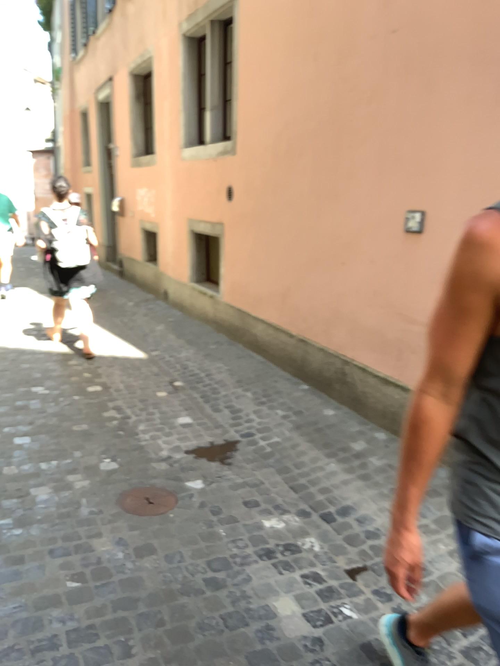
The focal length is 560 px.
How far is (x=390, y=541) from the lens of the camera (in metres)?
1.17

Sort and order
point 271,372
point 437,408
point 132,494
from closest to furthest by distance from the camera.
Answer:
1. point 437,408
2. point 132,494
3. point 271,372

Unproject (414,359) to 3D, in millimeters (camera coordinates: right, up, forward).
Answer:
(961, -165, 3307)

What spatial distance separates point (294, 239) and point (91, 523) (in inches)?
107

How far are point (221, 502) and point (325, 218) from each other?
7.12 feet

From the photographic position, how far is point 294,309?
457cm

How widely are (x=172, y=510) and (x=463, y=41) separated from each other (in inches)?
106

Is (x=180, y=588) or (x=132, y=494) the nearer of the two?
(x=180, y=588)

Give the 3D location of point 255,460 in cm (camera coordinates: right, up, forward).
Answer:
(2, -77, 332)

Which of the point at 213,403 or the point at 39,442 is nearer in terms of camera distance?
the point at 39,442

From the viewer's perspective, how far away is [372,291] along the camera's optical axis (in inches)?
141

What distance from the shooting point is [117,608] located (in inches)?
79.1

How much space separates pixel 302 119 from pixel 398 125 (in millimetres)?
1163

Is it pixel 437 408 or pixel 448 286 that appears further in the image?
pixel 437 408

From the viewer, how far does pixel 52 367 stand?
16.2 feet

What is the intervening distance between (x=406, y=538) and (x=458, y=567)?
1.31 m

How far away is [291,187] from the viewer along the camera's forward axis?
4.44 m

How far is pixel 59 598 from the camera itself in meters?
2.05

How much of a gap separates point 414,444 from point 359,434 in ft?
8.08

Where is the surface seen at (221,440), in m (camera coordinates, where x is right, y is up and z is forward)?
(-0.19, -0.70, 3.59)

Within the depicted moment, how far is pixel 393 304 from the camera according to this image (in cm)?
341

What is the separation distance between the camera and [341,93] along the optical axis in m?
3.73

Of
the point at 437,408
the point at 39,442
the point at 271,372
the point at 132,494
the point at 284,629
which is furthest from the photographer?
the point at 271,372
